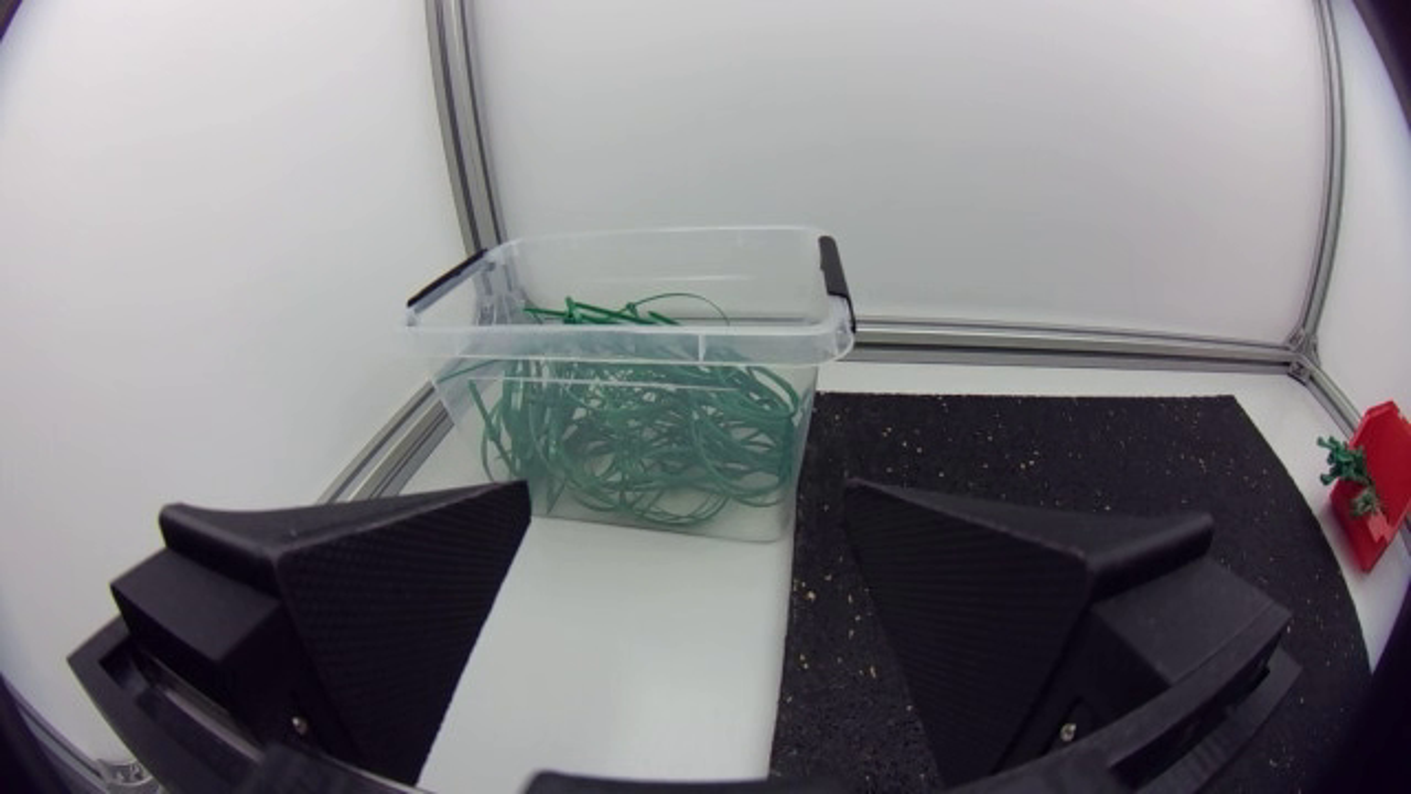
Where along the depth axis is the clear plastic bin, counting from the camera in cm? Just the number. 26.0
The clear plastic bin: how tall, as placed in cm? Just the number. 17.6
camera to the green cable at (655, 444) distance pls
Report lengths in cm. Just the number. 29.2
